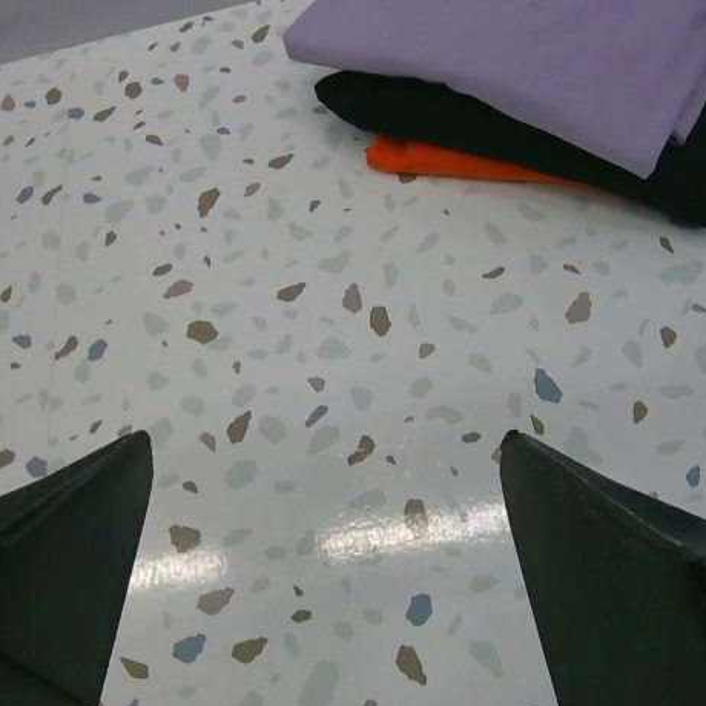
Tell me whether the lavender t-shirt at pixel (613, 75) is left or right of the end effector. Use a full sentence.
Relative to the end effector, the lavender t-shirt at pixel (613, 75) falls on the right.

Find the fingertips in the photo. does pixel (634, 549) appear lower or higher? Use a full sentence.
In the photo, pixel (634, 549) appears lower than the fingertips.

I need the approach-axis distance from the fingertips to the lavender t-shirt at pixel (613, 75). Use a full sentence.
Measured along the approach axis, the fingertips are short of the lavender t-shirt at pixel (613, 75) by 243 mm.

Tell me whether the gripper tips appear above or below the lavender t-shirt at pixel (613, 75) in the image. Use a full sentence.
The gripper tips appear below the lavender t-shirt at pixel (613, 75) in the image.

